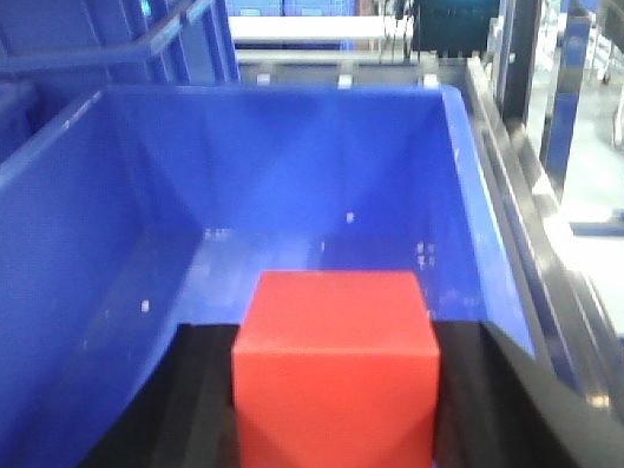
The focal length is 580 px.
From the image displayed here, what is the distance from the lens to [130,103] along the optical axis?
56.2 cm

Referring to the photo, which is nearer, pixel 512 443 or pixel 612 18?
pixel 512 443

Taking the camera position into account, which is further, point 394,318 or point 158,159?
point 158,159

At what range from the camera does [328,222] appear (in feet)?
2.005

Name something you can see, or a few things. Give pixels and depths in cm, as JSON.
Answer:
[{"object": "red block", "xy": [336, 383], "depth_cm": 9.5}]

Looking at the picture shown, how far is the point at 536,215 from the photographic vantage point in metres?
0.639

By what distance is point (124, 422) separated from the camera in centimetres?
8.6

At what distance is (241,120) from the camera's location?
1.835 ft

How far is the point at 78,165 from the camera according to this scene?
1.670 ft

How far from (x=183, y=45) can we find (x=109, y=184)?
7.82 inches

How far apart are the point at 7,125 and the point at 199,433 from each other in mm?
540

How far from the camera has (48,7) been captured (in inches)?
21.60

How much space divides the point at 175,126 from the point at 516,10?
1.762 ft

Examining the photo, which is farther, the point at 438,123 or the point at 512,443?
the point at 438,123

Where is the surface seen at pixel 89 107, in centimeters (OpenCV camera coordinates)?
(-19.8, -11.3, 52.7)

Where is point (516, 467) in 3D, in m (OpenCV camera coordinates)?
(0.026, 0.030, 0.077)

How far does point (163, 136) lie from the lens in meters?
0.578
